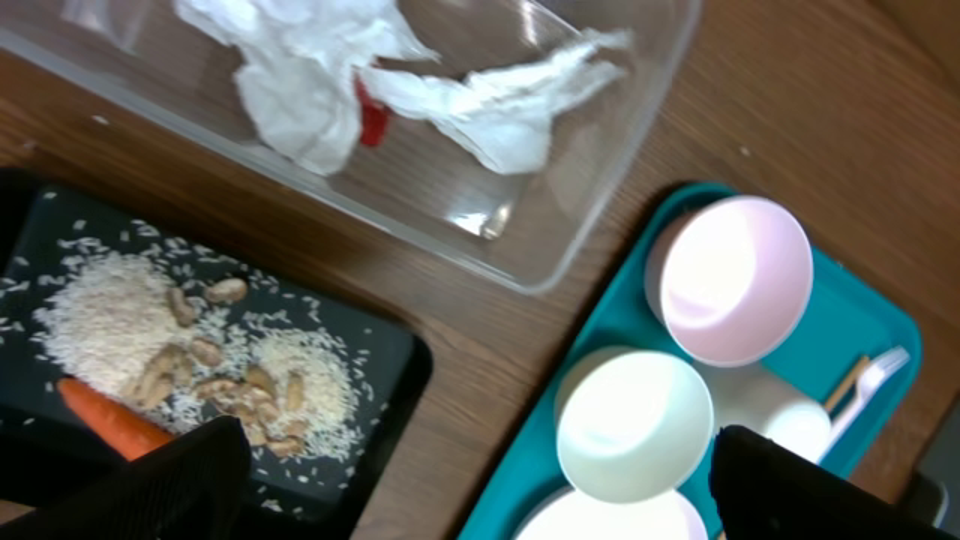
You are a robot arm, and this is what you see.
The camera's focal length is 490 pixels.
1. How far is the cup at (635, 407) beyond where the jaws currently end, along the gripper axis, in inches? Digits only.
8.7
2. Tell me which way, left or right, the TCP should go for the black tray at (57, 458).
left
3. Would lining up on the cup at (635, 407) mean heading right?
Yep.
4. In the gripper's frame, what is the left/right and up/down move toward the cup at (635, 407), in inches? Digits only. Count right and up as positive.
4.7, -7.4
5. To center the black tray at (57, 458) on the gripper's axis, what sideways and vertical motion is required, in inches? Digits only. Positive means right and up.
-11.0, -7.0
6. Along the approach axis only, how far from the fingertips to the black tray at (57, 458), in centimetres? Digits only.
16.0
